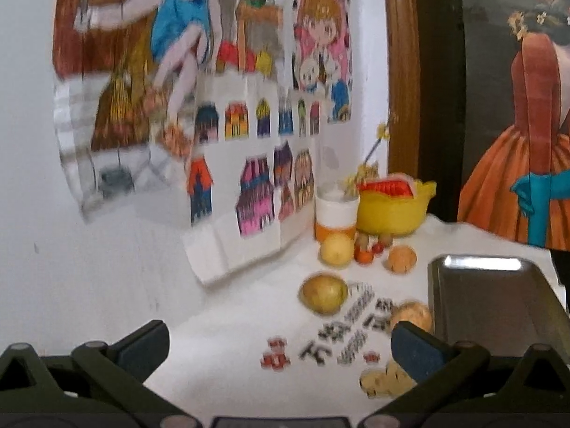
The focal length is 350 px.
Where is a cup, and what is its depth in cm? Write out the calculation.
Position in the image: (335, 207)
Edges: (315, 211), (356, 213)
Size in pixels = sqrt((356 - 315)^2 + (213 - 211)^2) = 41 px
Actual size: about 7.6 cm
Depth = focal length * actual size / size in pixels = 350 * 7.6 / 41 = 64.9 cm
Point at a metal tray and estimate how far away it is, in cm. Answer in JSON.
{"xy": [501, 304], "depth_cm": 42.8}
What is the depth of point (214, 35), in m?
0.375
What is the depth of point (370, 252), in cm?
58.2
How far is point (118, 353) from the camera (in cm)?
9.9
